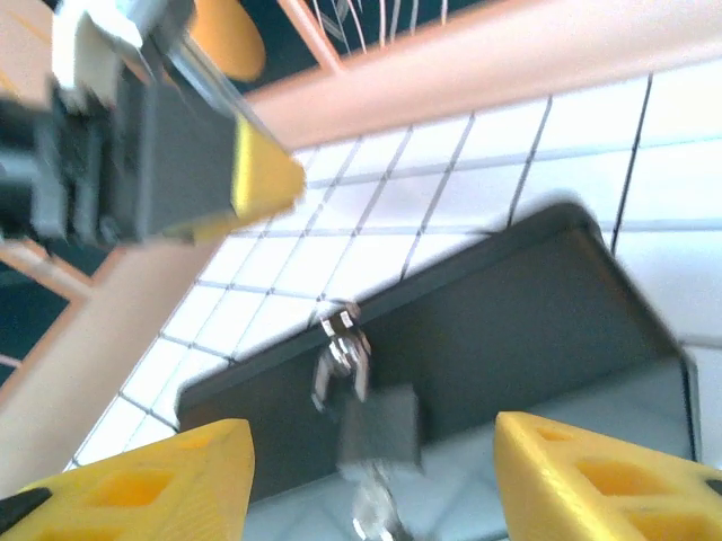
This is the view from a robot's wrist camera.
The depth at the key seen at 373,521 is 0.160 metres.
Comparing the spot at 27,72 and the spot at 446,499, the smaller distance from the camera belongs to the spot at 446,499.
The photo places the padlock seen at 380,426 at a depth of 0.165 metres.
As for the spot at 108,178 and the spot at 598,52, the farther away is the spot at 598,52.
